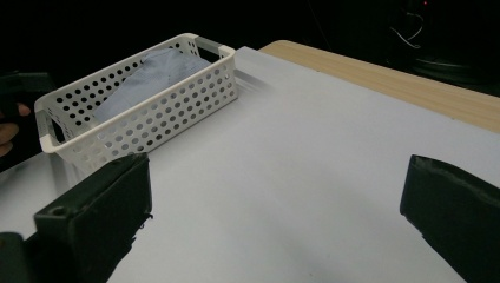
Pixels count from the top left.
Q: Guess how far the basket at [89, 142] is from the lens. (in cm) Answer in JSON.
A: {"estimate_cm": 29.2}
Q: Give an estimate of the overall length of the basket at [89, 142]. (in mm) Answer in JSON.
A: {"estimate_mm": 257}
